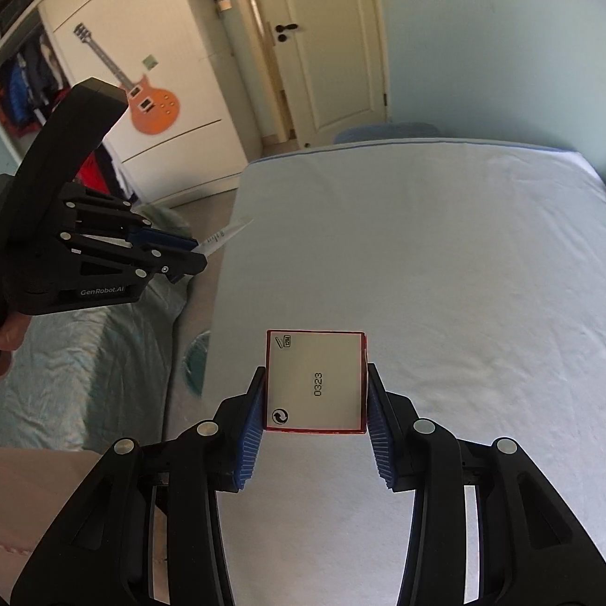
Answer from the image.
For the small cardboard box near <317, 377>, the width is 1.5 inches.
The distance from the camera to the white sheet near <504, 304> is 9.0 inches.
